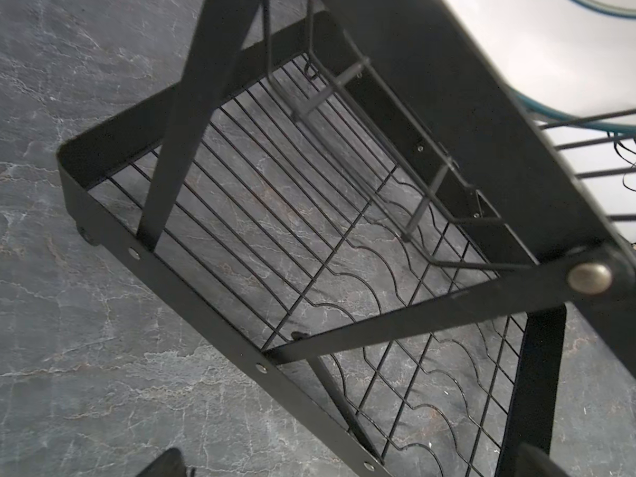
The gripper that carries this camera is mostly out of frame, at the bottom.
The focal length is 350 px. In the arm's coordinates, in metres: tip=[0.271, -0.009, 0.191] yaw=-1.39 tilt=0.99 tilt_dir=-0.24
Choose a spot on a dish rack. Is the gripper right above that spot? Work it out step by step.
Dish rack: pixel (334, 196)
Where the gripper would land: (202, 441)
Offset right in the picture ≈ 0.096 m
Offset up in the picture ≈ 0.210 m
Picture right, in the arm's axes = (cos(yaw), sin(yaw)) = (cos(-1.39), sin(-1.39)) = (0.180, -0.984)
Picture up, in the arm's axes = (-sin(yaw), cos(yaw)) = (0.984, 0.180)
Move = offset right · picture right + offset up · picture up = 0.096 · (0.180, -0.984) + 0.210 · (0.984, 0.180) = (0.224, -0.057) m
New position = tip + move = (0.271, -0.009) + (0.224, -0.057) = (0.495, -0.066) m
Length of the move = √(0.224² + (-0.057)²) = 0.231 m
Lined up (within 0.02 m)? 0.231 ≥ 0.02, so no
